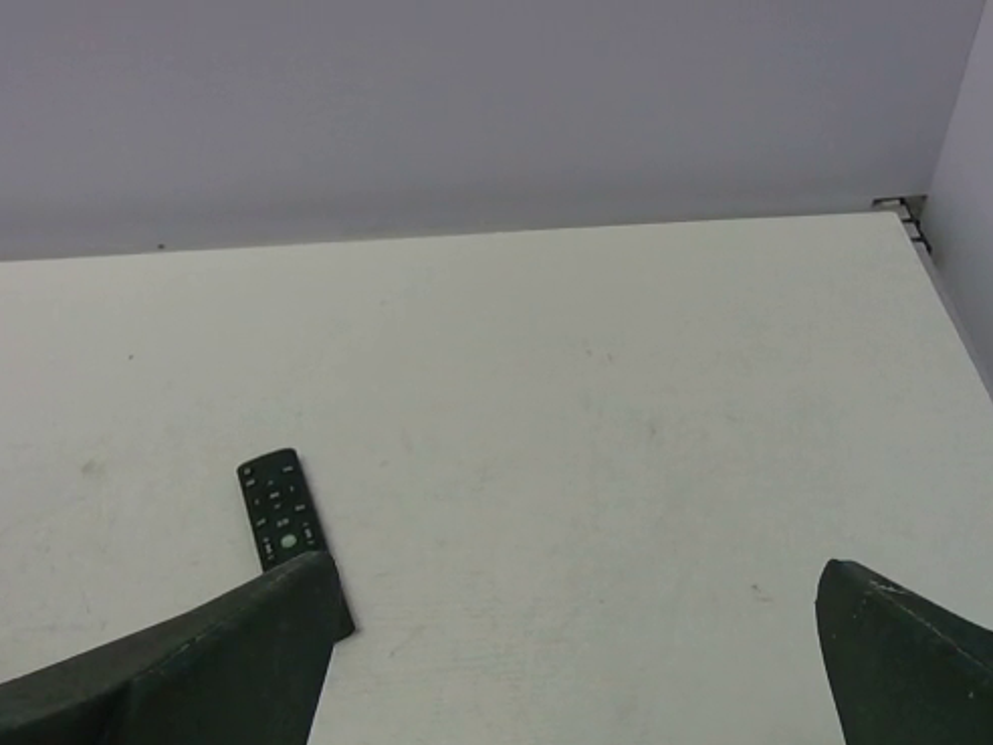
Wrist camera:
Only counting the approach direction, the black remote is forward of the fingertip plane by 22.6 centimetres.
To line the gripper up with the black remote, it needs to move 19.1 centimetres left.
